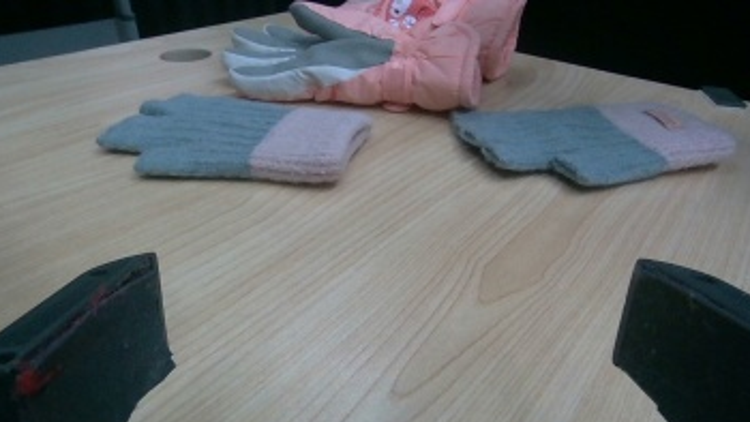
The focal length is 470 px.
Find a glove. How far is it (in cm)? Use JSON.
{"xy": [200, 136], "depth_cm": 28.2}
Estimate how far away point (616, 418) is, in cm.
14.6
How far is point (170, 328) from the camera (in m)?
0.171
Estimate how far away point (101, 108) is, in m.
0.343
